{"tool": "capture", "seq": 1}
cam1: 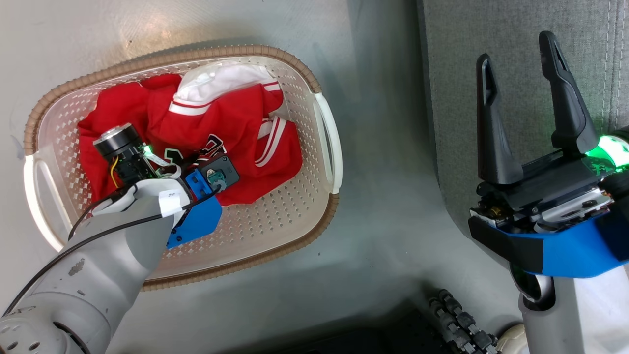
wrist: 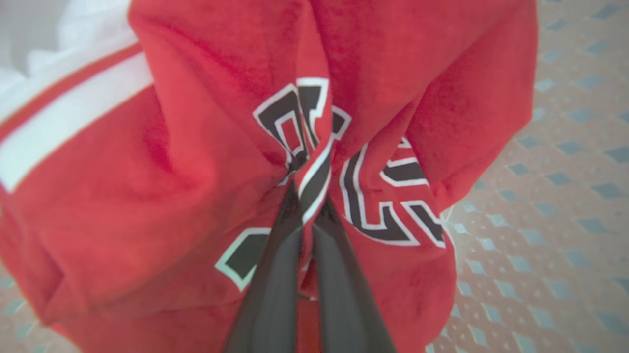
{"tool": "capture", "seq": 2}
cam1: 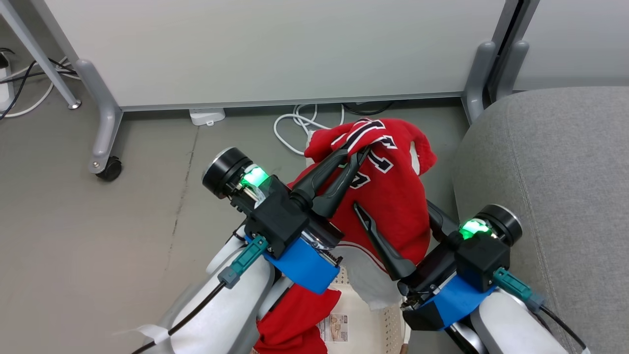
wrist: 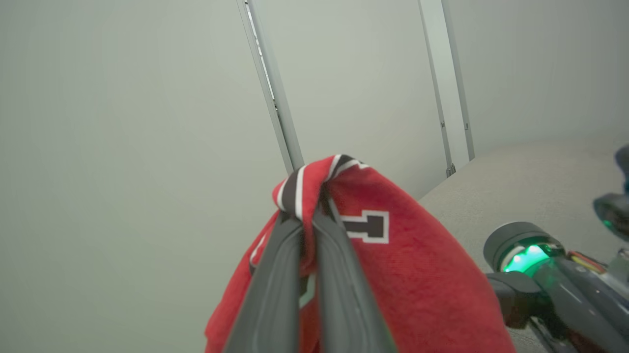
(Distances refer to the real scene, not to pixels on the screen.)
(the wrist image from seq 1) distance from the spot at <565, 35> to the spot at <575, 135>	38 millimetres
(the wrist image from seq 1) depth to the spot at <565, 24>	83 millimetres
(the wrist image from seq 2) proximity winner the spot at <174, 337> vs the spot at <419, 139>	The spot at <174, 337>
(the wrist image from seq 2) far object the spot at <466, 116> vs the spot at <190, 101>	The spot at <466, 116>
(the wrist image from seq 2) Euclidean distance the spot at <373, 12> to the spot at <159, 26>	869 millimetres
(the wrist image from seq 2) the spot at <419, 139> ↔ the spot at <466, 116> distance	245 millimetres
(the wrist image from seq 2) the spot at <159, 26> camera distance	567 millimetres
